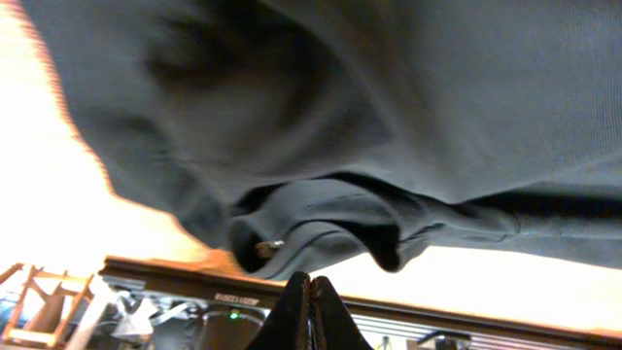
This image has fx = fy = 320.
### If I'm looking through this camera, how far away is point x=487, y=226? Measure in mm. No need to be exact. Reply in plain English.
Maybe 193 millimetres.

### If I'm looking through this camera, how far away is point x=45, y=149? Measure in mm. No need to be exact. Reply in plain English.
Maybe 209 millimetres.

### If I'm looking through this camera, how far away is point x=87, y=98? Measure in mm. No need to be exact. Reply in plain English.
Maybe 170 millimetres.

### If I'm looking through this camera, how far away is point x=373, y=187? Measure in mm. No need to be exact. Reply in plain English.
Maybe 185 millimetres.

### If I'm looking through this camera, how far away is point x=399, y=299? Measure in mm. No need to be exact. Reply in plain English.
Maybe 349 millimetres.

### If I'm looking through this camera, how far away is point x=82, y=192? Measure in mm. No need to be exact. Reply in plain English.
Maybe 246 millimetres.

